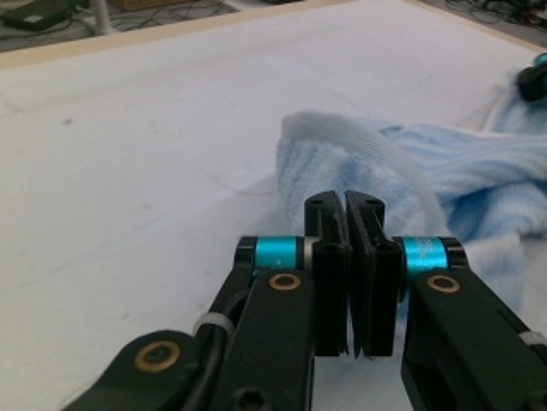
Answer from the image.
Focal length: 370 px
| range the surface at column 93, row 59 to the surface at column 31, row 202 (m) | 0.17 |
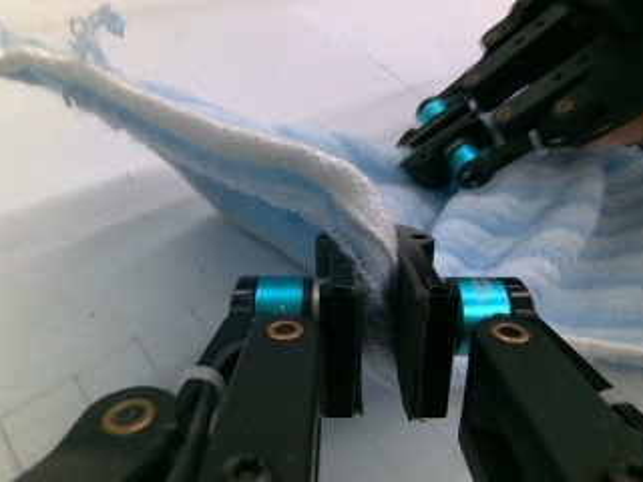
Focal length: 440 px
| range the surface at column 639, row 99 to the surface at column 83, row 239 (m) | 0.20 |
